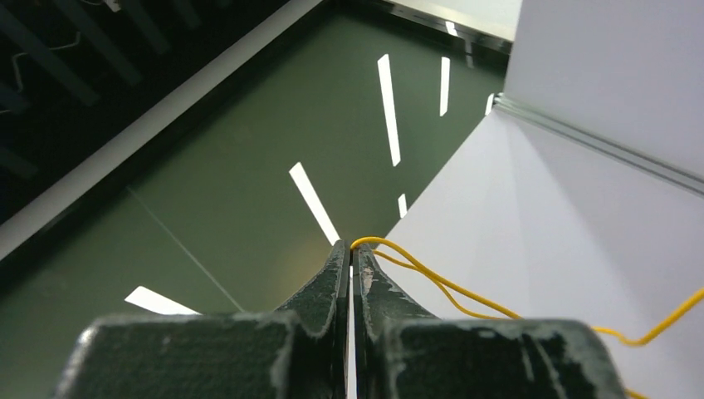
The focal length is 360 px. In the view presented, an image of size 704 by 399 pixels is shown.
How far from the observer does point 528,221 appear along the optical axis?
0.781 metres

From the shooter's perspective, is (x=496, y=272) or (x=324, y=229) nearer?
(x=496, y=272)

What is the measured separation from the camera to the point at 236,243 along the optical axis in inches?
42.45

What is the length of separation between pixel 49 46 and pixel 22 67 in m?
0.094

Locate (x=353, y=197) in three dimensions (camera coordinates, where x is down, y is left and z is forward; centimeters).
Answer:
(-1.0, 1.4, 112.4)

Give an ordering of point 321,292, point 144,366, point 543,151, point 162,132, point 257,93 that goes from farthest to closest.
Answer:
point 257,93 > point 162,132 > point 543,151 > point 321,292 > point 144,366

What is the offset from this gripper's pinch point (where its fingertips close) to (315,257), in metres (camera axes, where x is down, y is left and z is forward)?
(0.144, 0.119, 0.884)

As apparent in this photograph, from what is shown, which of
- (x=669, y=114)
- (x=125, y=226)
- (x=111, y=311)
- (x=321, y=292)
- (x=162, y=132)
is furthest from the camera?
(x=162, y=132)

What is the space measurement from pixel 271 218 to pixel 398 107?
0.591m

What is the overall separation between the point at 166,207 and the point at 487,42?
1280mm

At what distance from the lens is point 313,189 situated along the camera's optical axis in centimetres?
114.7

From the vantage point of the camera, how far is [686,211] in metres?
0.724

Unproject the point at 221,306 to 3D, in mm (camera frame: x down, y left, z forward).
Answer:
(292, 379, 990)

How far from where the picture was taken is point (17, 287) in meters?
1.086

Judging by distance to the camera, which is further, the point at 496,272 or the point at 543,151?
the point at 543,151

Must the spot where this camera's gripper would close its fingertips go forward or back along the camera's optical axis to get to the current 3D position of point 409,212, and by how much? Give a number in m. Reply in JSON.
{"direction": "forward", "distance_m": 0.693}

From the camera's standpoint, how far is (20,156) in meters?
1.102

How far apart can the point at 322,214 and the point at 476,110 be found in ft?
2.103

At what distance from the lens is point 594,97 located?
758 millimetres

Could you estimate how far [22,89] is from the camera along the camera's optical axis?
1044 millimetres

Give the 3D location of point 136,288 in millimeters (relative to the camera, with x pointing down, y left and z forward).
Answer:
(258, 647, 1040)

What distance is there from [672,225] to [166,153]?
1.454 m

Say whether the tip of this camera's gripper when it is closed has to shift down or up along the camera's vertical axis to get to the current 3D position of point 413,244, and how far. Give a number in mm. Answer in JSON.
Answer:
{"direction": "down", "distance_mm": 80}

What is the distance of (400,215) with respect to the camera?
3.553ft

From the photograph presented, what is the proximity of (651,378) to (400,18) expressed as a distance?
56.10 inches

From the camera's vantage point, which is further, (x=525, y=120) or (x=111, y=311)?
(x=111, y=311)

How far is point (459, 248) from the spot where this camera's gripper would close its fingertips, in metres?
0.675
